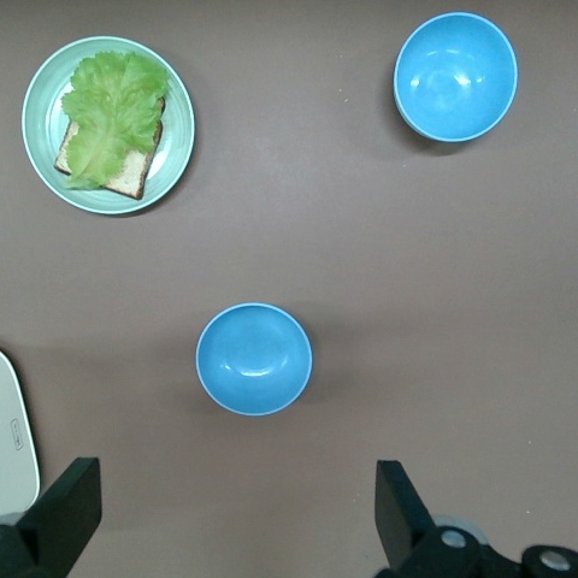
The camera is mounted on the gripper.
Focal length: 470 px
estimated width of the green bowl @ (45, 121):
19.9 centimeters
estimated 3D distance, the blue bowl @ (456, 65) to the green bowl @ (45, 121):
48.3 centimeters
